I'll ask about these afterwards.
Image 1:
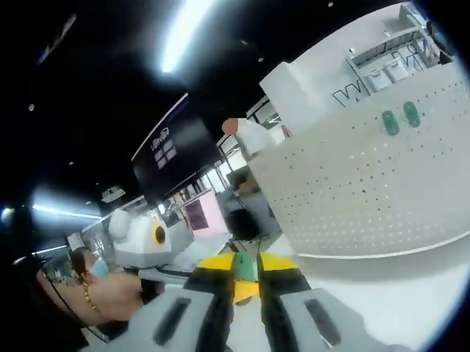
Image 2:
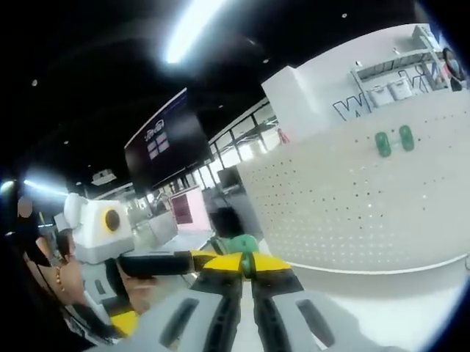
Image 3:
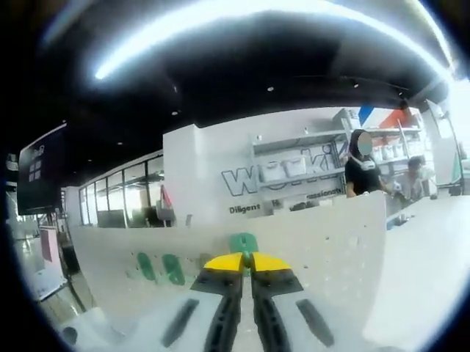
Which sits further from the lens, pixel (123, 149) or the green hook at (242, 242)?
Pixel (123, 149).
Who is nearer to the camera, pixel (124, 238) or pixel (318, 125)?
Pixel (124, 238).
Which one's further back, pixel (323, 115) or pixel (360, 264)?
Pixel (323, 115).
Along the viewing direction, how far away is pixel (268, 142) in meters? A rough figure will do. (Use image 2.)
4.0 m.
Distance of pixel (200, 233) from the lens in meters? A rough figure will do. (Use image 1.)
0.8 m.
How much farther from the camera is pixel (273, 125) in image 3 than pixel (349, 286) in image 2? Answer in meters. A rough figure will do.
2.4 m.
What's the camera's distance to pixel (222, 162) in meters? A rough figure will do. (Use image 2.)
5.8 m.
